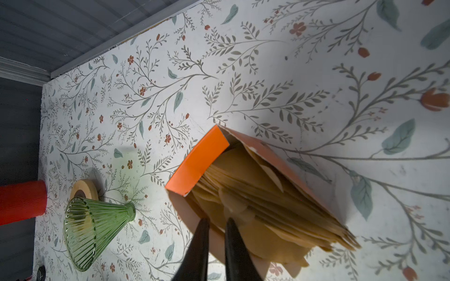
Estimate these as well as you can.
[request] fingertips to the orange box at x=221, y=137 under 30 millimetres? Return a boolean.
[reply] false
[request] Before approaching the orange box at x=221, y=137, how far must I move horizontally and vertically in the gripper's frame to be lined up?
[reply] 3 millimetres to the right, 47 millimetres up
